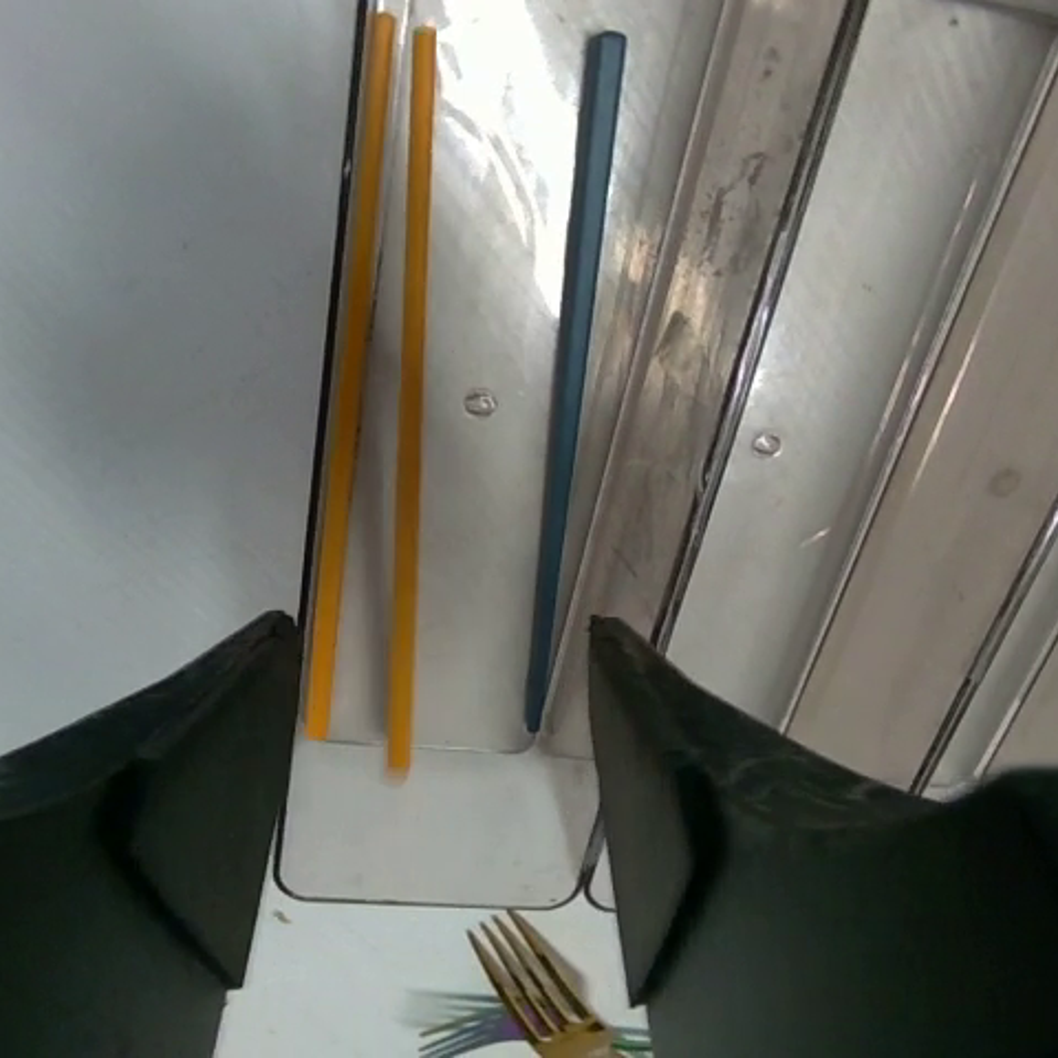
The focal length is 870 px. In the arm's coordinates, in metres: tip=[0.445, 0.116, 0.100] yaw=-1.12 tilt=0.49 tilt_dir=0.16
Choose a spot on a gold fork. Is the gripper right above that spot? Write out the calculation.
Gold fork: at (525, 970)
Where the gripper would land: (407, 468)
Offset right in the picture ≈ 0.036 m
Offset up in the picture ≈ -0.196 m
Picture right, in the arm's axes = (cos(yaw), sin(yaw)) = (cos(-1.12), sin(-1.12)) = (0.436, -0.900)
Picture up, in the arm's axes = (-sin(yaw), cos(yaw)) = (0.900, 0.436)
Move = offset right * picture right + offset up * picture up = 0.036 * (0.436, -0.900) + (-0.196) * (0.900, 0.436) = (-0.161, -0.118) m
Target = tip + move = (0.445, 0.116) + (-0.161, -0.118) = (0.284, -0.002) m
Distance to move = sqrt((-0.161)^2 + (-0.118)^2) = 0.200 m
Lined up (within 0.02 m)? 0.200 >= 0.02, so no
